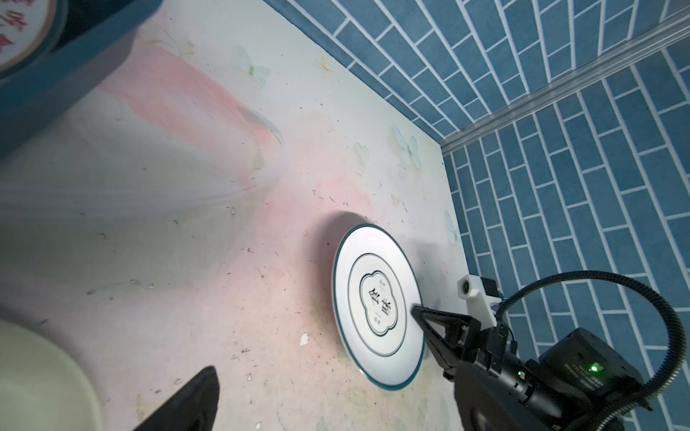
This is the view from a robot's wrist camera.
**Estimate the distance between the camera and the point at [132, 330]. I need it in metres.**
0.156m

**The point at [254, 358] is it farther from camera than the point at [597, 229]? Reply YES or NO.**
NO

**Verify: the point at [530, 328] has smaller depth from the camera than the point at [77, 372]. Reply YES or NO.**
NO

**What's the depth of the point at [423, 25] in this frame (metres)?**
0.407m

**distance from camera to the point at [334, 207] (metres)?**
0.322m

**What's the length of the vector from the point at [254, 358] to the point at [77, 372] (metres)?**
0.108m

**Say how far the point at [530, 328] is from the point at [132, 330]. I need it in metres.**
0.769m

